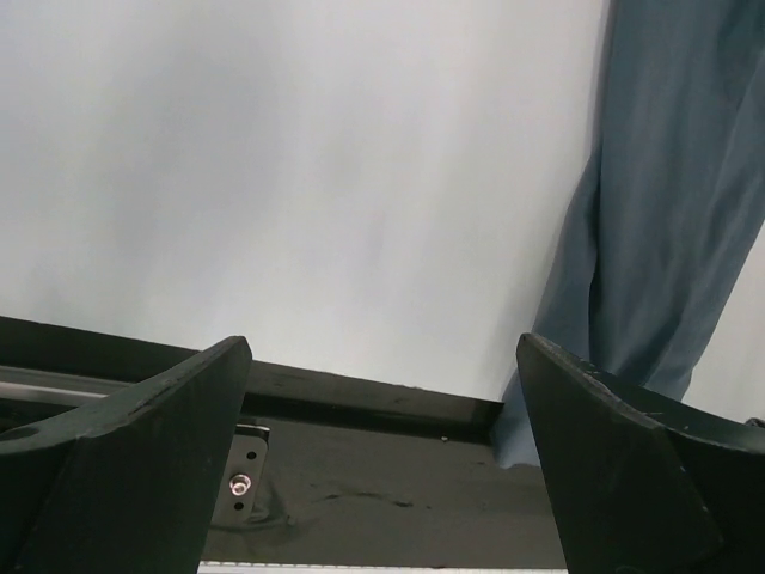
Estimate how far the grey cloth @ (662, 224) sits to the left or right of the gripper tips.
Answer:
21.0 centimetres to the right.
